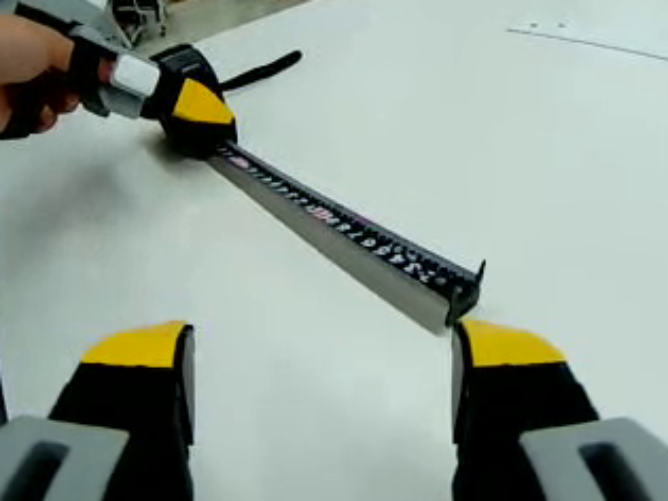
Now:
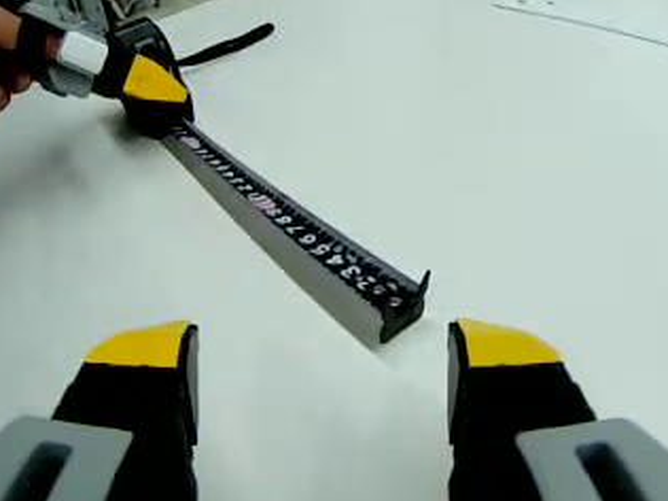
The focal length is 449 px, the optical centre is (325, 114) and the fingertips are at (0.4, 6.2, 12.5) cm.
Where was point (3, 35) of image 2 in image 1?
[57, 56]
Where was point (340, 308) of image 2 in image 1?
[405, 302]
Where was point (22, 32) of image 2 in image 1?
[75, 55]
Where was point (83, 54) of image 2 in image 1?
[136, 77]
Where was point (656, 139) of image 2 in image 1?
[666, 145]
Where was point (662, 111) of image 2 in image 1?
out of view
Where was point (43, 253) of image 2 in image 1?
[95, 269]
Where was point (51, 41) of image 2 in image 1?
[104, 64]
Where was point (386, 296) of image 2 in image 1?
[449, 286]
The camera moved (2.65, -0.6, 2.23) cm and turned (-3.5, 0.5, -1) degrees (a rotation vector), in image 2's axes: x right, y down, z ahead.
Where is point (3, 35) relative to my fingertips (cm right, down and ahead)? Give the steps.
Same point in image 1: (57, 56)
Lens distortion: too large to triangulate
Depth by eye ≈ 23.3 cm
Right of the camera ≈ -20.8 cm
Down from the camera ≈ -5.2 cm
Offset = (right, down, depth) − fingertips = (-20.8, -5.2, 23.3) − (0.4, 6.2, 12.5) = (-21.2, -11.4, 10.8) cm
Between the fingers? no
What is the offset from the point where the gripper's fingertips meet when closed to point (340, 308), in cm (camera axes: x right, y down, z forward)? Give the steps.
Same point in image 1: (405, 302)
Lens distortion: too large to triangulate
Depth by eye ≈ 16.8 cm
Right of the camera ≈ 0.6 cm
Down from the camera ≈ 7.8 cm
Offset = (right, down, depth) − fingertips = (0.6, 7.8, 16.8) − (0.4, 6.2, 12.5) = (0.2, 1.6, 4.3) cm
Between the fingers? no
